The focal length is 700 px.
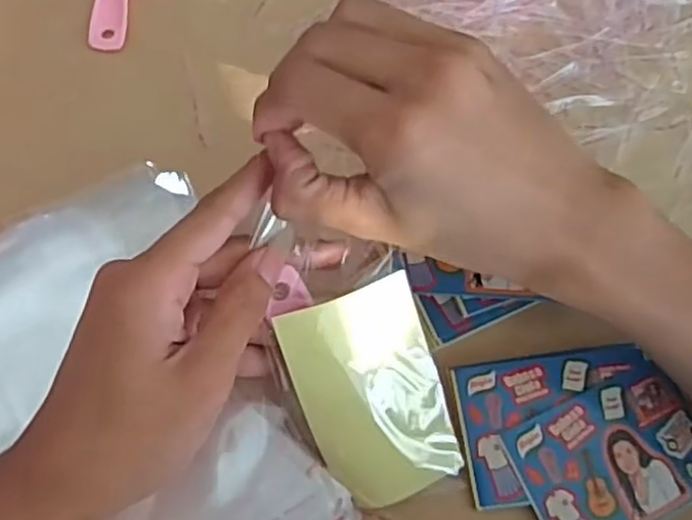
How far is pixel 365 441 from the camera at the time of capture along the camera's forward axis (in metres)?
0.30

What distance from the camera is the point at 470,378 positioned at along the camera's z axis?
0.33m

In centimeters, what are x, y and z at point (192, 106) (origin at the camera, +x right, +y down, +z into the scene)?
(-8.3, -8.2, 37.0)

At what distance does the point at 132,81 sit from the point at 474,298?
21.5 cm

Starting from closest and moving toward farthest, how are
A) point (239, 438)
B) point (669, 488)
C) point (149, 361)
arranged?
point (149, 361)
point (239, 438)
point (669, 488)

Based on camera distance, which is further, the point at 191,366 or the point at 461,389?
the point at 461,389

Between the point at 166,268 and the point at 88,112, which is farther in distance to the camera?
the point at 88,112

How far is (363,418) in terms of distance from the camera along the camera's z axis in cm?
29.3

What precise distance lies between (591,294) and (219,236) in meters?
0.14

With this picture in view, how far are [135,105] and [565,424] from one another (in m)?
0.27

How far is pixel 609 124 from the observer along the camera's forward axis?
1.260 feet

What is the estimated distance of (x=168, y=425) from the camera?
0.791ft

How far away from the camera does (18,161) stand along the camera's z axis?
1.165ft

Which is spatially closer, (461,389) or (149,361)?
(149,361)

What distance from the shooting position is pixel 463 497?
1.043 ft

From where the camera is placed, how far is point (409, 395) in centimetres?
30.1

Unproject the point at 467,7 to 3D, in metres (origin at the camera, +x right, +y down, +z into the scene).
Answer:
(0.068, -0.142, 0.393)

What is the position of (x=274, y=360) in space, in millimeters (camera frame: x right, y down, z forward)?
(-30, 42, 297)

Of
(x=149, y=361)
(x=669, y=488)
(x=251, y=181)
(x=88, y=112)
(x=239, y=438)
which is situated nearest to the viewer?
(x=149, y=361)

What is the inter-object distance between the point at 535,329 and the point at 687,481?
0.09 m

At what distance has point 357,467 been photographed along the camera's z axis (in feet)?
0.98

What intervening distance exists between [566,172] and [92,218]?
0.20 metres
